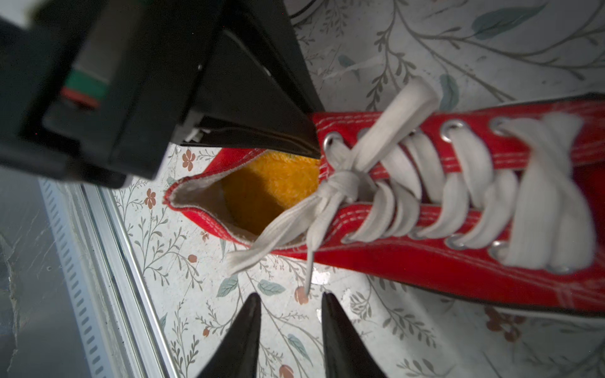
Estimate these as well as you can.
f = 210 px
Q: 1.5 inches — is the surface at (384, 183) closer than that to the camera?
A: no
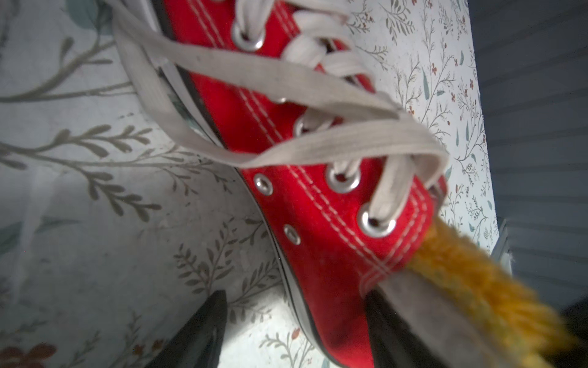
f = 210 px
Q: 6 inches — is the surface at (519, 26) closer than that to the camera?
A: no
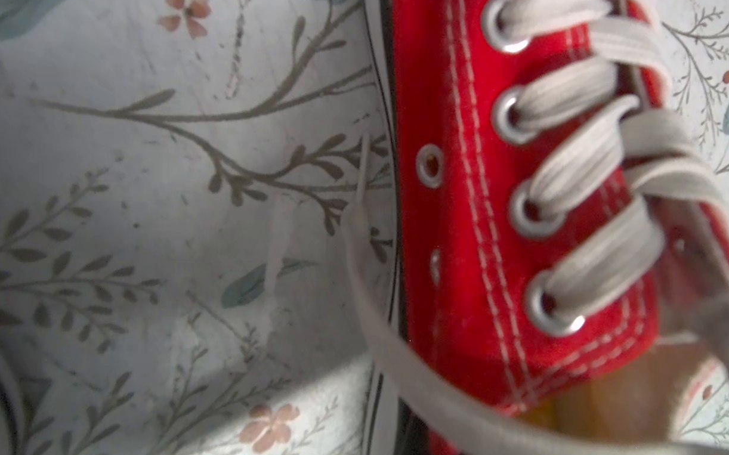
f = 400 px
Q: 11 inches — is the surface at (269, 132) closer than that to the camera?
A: yes
